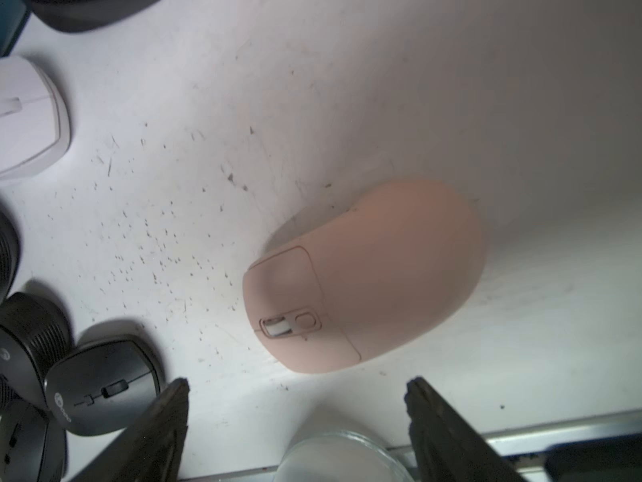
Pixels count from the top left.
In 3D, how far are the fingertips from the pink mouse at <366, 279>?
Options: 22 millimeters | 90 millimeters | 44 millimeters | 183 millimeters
44 millimeters
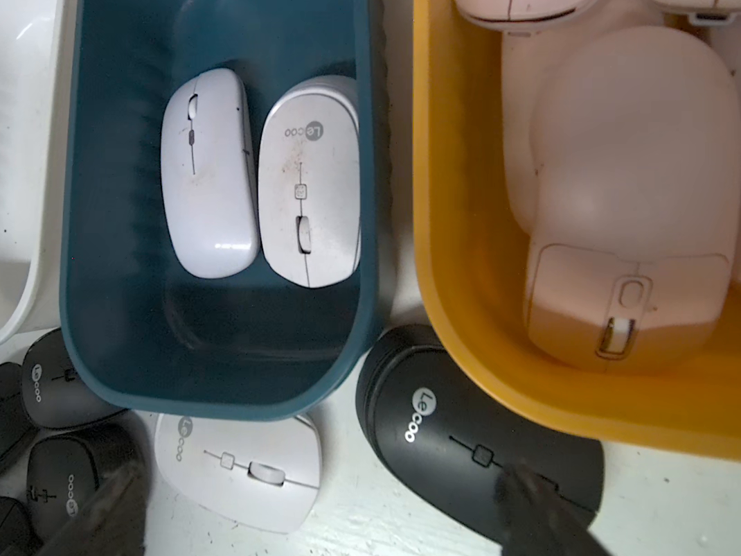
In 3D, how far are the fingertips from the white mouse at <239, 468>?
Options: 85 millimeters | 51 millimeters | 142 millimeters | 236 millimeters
142 millimeters
